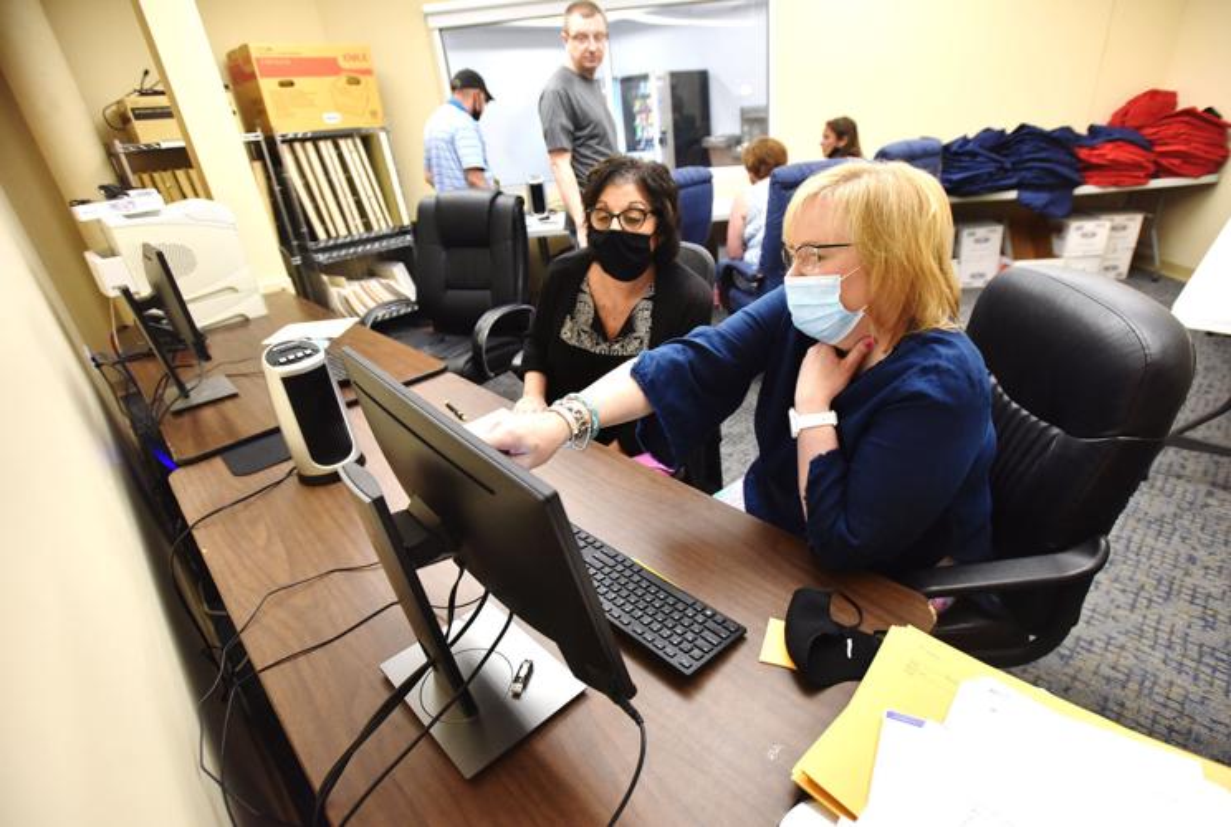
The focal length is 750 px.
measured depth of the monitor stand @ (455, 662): 740mm.
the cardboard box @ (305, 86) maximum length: 566mm.
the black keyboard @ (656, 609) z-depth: 827mm.
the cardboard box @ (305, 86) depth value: 2830mm.
